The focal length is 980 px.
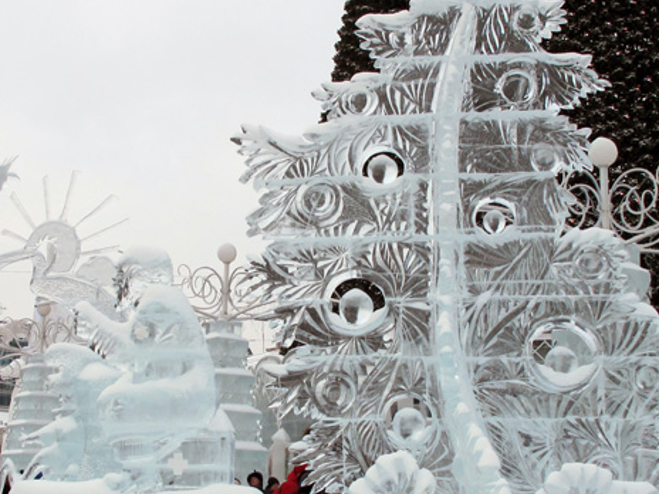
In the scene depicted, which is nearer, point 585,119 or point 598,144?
point 598,144

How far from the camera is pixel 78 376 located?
6.02 m

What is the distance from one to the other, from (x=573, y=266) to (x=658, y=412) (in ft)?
2.38

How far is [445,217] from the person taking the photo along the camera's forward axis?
4.18 meters

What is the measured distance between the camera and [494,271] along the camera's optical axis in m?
4.26

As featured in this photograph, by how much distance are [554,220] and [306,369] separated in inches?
49.9

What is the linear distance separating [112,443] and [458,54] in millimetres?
2360

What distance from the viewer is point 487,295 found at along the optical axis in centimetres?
417

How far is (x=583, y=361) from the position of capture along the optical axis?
15.4 feet

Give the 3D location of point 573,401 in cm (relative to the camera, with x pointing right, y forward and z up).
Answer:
(104, 420, -66)

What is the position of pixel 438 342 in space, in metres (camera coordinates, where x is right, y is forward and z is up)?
(0.44, 4.00, -0.39)

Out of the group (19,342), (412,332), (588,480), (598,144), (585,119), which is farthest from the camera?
(19,342)

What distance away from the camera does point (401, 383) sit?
413 centimetres

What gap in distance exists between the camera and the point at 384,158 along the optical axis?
14.2 ft

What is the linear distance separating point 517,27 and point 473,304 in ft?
4.35

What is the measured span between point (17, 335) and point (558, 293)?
9716mm

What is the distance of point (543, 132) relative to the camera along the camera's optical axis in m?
4.41

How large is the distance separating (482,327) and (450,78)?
1.10 m

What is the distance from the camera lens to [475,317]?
418 cm

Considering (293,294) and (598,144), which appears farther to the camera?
(598,144)

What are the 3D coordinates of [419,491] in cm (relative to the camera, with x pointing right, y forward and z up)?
(30, 323, -81)

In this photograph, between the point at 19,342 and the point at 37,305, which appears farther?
the point at 19,342

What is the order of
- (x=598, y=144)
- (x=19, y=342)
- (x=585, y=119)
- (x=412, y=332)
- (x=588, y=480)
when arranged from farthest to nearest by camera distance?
(x=19, y=342) → (x=585, y=119) → (x=598, y=144) → (x=412, y=332) → (x=588, y=480)
